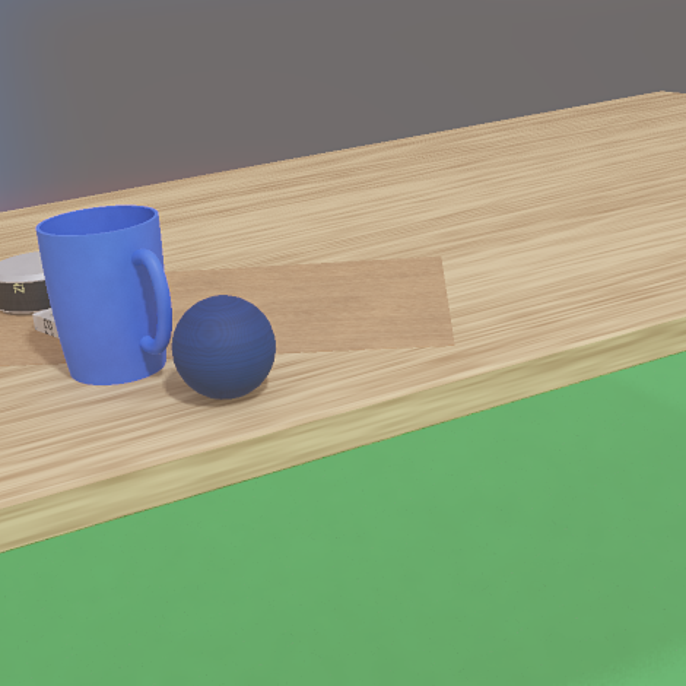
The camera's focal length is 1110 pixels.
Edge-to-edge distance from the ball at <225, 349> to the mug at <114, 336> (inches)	0.3
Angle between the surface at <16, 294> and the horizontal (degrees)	90
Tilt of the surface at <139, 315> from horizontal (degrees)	85
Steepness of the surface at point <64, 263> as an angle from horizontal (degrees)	89
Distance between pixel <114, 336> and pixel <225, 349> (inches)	3.9
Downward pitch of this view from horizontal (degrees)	20
